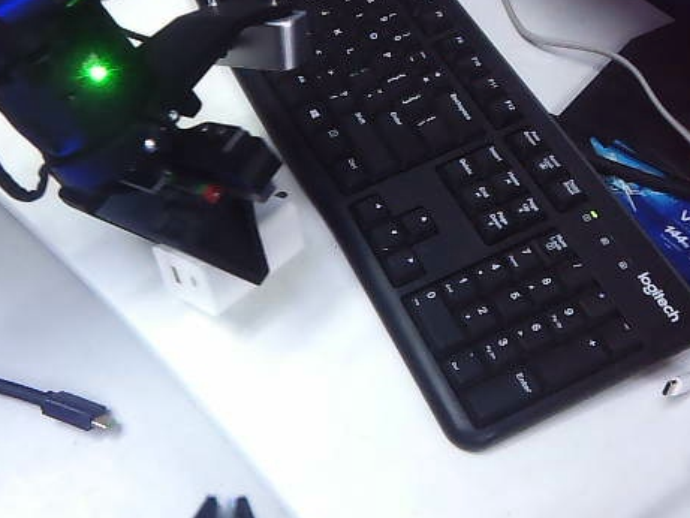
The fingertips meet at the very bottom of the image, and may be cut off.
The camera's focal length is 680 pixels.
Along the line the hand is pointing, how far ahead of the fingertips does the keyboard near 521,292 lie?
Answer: 23.4 centimetres
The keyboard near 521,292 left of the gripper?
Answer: no
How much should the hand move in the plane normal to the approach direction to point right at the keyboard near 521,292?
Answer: right 12.7 centimetres, then down 13.0 centimetres
